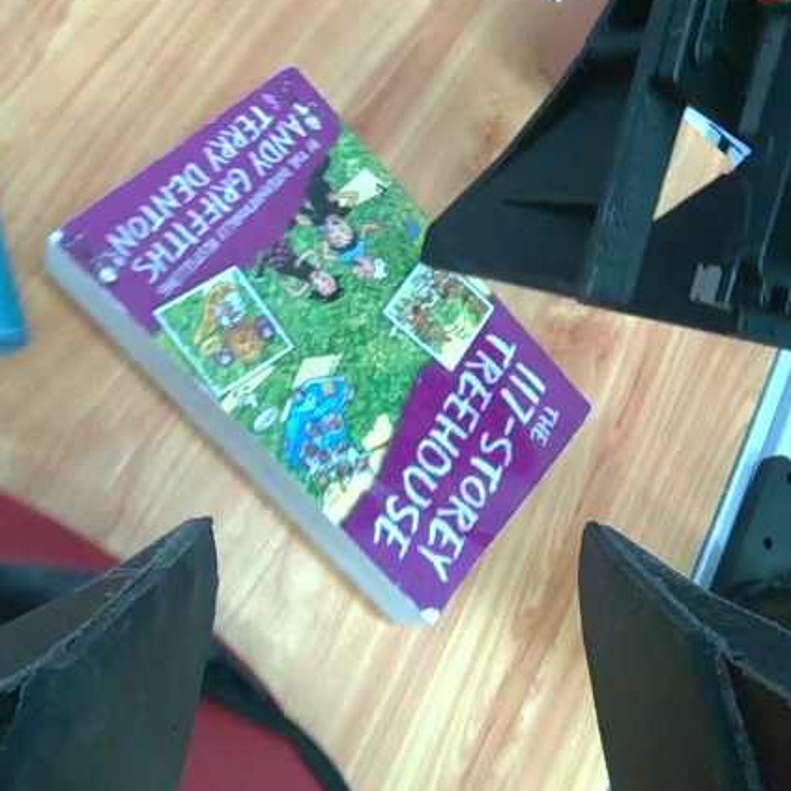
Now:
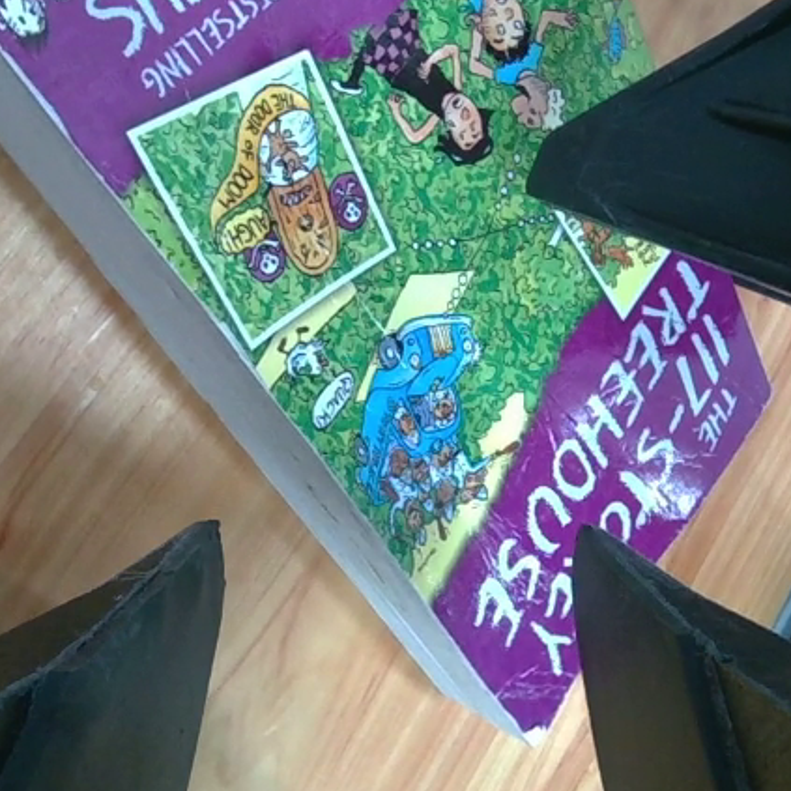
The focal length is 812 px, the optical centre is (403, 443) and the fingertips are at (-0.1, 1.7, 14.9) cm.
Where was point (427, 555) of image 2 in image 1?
[333, 499]
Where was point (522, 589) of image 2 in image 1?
[408, 526]
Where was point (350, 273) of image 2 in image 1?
[269, 360]
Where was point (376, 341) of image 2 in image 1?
[289, 391]
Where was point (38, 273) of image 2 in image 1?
[128, 386]
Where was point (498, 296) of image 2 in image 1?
[360, 364]
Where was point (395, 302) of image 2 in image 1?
[297, 372]
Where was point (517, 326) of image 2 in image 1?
[375, 379]
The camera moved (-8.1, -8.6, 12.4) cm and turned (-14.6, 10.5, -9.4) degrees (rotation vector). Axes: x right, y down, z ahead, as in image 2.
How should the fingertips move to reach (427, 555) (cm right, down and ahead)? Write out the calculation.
In image 1: (333, 499)
Lens distortion: small
With the camera's turn undone = (333, 499) rotated by (14.6, -10.5, 9.4) degrees = (185, 263)
Parallax in y = 263 - 555 = -292 px
Pixels from centre = 263 - 443 = -180 px
Depth = (focal length * move down - pixels from centre * move ahead) / parallax = (812 * (-8.6) - (-180) * 12.4) / (-292) = (-6983.2 - (-2232)) / (-292) = -4751.2 / (-292) = 16.3 cm
Right of the camera = (x - centre x) * depth / focal length = (427 - 403) * 16.3 / 812 = 0.5 cm
Down from the camera = (y - centre y) * depth / focal length = (555 - 443) * 16.3 / 812 = 2.2 cm
From the fingertips = (right, down, depth) - fingertips = (0.5, 2.2, 16.3) - (-0.1, 1.7, 14.9) = (0.6, 0.5, 1.4) cm
If I closed now, would that point be between the fingertips? maybe
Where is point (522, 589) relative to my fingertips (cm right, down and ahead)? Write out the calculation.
In image 1: (408, 526)
Lens distortion: small
With the camera's turn undone = (408, 526) rotated by (14.6, -10.5, 9.4) degrees = (260, 305)
Parallax in y = 305 - 589 = -284 px
Pixels from centre = 305 - 443 = -138 px
Depth = (focal length * move down - pixels from centre * move ahead) / parallax = (812 * (-8.6) - (-138) * 12.4) / (-284) = (-6983.2 - (-1711.2)) / (-284) = -5272 / (-284) = 18.6 cm
Right of the camera = (x - centre x) * depth / focal length = (522 - 403) * 18.6 / 812 = 2.7 cm
Down from the camera = (y - centre y) * depth / focal length = (589 - 443) * 18.6 / 812 = 3.3 cm
From the fingertips = (right, down, depth) - fingertips = (2.7, 3.3, 18.6) - (-0.1, 1.7, 14.9) = (2.8, 1.6, 3.7) cm
If I closed now, would that point be between the fingertips? no
